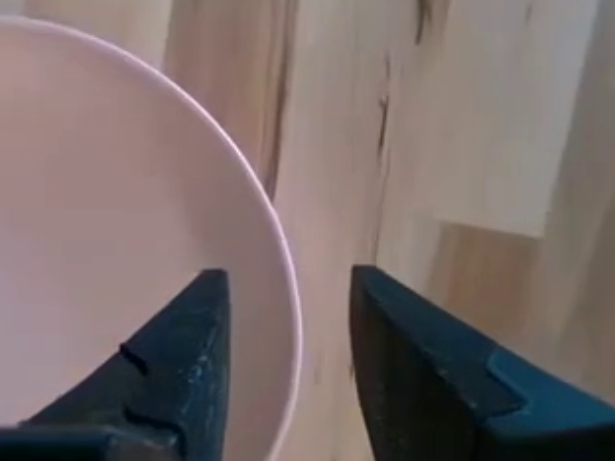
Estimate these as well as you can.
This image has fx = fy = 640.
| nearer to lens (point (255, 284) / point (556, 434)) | point (556, 434) |
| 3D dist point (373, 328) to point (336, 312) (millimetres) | 134 |
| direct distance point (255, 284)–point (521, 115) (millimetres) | 101 |
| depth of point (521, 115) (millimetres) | 211 |
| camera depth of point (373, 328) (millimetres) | 92 |
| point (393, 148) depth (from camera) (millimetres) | 213 |
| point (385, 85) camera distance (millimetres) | 209 |
